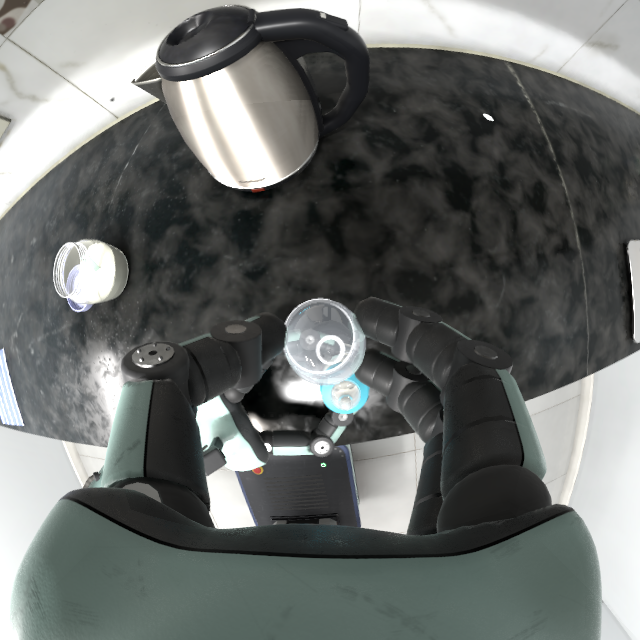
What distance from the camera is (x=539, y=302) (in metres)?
0.320

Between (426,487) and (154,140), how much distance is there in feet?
1.749

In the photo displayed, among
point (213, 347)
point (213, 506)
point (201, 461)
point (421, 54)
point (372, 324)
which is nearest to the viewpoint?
point (201, 461)

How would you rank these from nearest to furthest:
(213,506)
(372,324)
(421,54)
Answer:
(372,324)
(421,54)
(213,506)

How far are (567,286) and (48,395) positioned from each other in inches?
39.53

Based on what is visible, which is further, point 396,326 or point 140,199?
point 140,199

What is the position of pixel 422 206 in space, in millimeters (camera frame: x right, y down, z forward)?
(131, -146, 323)

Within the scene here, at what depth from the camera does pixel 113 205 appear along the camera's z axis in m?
0.349

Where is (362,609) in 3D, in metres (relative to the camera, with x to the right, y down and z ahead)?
(0.004, 0.027, 0.016)

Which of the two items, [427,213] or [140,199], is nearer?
[427,213]

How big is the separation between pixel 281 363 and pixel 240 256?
14.6 cm

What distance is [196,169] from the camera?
1.106 feet

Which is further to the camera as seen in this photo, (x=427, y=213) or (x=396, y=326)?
(x=427, y=213)

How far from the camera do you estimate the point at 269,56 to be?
14.9 centimetres

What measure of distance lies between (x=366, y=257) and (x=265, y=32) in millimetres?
266

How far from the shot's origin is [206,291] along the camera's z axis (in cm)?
34.8

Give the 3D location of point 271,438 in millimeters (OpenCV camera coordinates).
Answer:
(-53, 130, 285)

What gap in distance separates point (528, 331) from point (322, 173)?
0.360m

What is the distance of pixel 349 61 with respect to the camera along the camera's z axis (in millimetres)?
171

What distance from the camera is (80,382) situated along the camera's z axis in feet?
1.240

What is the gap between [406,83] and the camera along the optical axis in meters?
0.307

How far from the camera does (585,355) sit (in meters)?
0.318

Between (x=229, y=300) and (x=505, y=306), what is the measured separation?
370 mm
